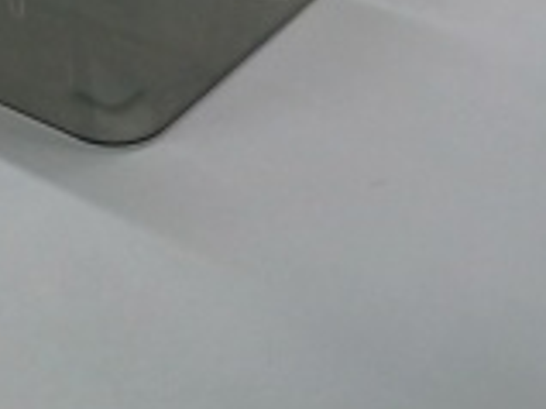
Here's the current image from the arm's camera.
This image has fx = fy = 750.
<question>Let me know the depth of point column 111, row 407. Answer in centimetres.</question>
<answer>18.1</answer>
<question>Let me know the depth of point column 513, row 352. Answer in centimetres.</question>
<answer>20.4</answer>
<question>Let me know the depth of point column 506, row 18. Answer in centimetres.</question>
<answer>34.4</answer>
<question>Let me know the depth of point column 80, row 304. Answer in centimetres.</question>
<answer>20.2</answer>
